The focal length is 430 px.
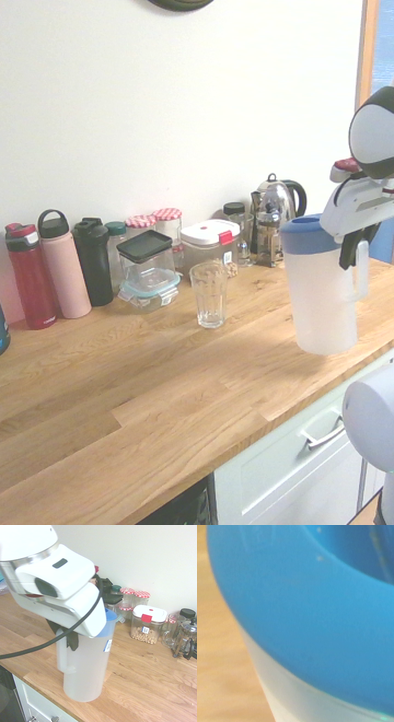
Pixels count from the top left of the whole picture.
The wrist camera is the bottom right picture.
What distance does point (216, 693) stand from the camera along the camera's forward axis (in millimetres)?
384

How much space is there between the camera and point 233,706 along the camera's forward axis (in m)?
0.378

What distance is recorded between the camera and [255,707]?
376 millimetres

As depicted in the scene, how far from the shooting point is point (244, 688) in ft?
1.256

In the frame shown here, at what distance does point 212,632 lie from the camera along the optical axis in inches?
15.96

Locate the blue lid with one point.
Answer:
(380, 593)

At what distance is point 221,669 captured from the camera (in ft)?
1.284

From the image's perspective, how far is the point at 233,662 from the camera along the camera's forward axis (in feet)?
1.287
